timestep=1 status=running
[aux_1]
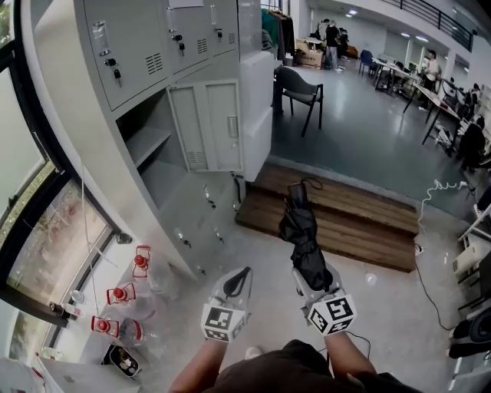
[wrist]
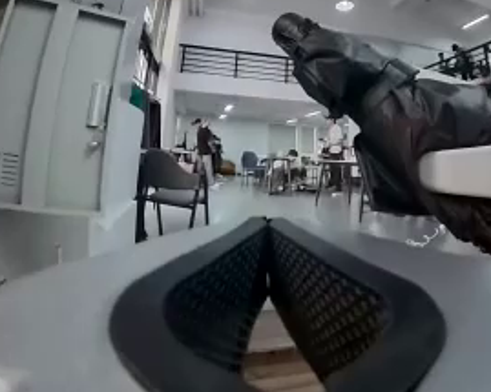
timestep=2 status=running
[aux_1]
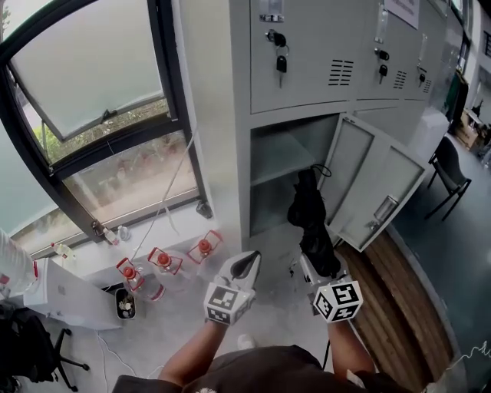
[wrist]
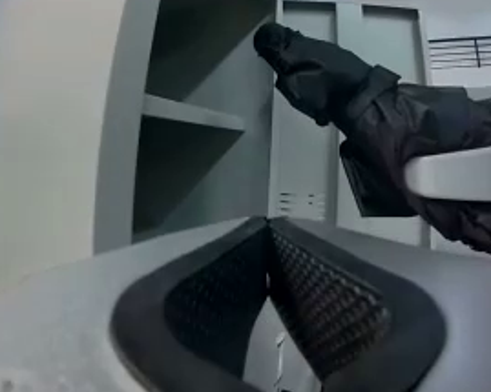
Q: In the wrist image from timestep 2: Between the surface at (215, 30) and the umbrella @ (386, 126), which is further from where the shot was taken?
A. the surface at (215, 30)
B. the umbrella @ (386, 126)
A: A.
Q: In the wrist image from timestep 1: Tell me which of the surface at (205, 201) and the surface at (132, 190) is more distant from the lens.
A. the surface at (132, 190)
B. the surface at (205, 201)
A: B.
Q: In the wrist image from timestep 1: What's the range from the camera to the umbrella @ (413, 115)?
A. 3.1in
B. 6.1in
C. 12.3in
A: B.
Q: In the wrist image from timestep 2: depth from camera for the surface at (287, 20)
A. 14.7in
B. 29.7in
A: A.
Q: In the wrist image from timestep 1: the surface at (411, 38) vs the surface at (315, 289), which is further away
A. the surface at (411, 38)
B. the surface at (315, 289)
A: A.
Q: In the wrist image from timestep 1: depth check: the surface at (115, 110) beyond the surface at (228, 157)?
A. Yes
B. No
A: B.
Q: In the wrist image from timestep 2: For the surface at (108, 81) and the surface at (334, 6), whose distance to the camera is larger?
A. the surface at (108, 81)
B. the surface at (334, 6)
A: B.
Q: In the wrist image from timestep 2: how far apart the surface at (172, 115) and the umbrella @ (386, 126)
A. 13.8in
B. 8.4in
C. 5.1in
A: B.
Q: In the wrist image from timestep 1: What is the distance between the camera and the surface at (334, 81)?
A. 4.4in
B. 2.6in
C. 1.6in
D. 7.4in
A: D.
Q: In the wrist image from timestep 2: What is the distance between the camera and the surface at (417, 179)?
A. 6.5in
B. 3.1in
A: A.
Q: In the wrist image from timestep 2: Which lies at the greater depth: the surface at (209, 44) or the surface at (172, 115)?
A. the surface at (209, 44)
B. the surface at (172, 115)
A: A.
